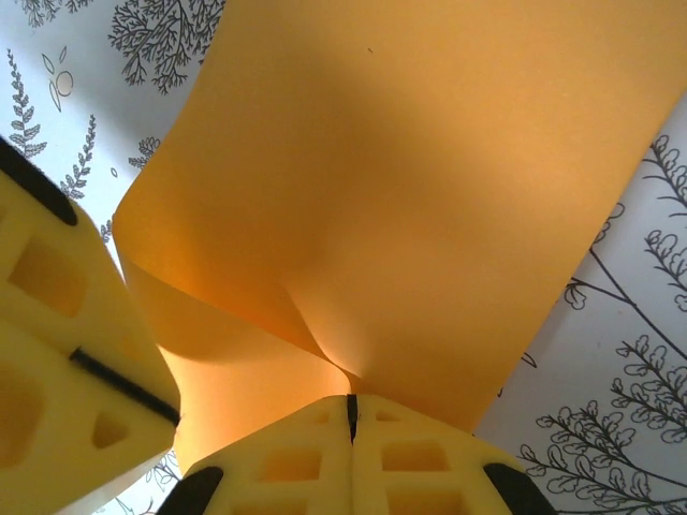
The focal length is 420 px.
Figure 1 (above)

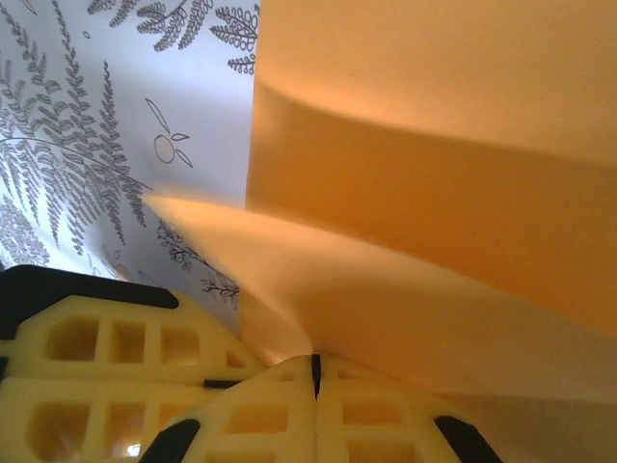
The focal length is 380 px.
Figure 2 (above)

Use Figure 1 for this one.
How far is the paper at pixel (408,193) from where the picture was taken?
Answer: That's 3.5 inches.
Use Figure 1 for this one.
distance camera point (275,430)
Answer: Approximately 2.9 inches.
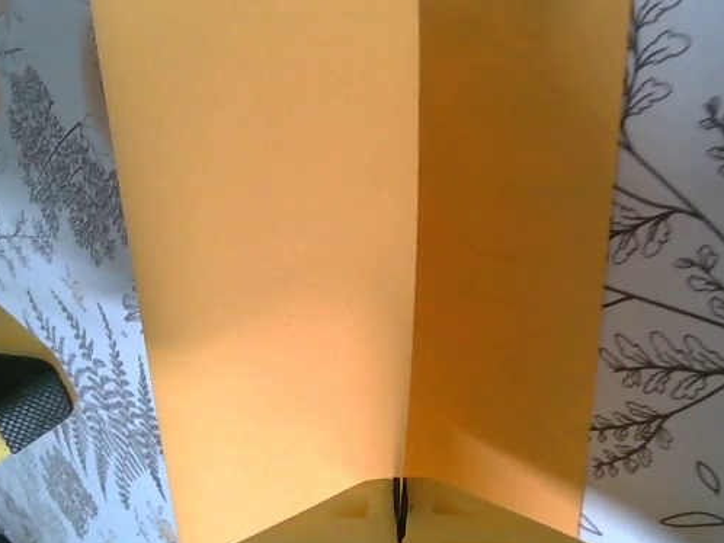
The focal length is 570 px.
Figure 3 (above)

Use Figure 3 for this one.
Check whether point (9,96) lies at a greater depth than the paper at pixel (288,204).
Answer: Yes
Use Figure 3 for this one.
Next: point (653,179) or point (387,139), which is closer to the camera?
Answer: Point (653,179) is the nearer one.
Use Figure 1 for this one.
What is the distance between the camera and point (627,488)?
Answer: Approximately 3.0 inches.
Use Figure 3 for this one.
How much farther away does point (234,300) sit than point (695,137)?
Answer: Approximately 2.1 inches.
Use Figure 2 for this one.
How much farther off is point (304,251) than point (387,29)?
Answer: Roughly 0.9 inches.
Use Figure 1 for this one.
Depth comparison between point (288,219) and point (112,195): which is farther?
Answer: Point (112,195), by depth.
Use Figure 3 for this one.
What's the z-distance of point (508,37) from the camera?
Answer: Maybe 3.3 inches.
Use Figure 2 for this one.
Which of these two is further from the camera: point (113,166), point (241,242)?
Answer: Point (113,166) is the more distant one.
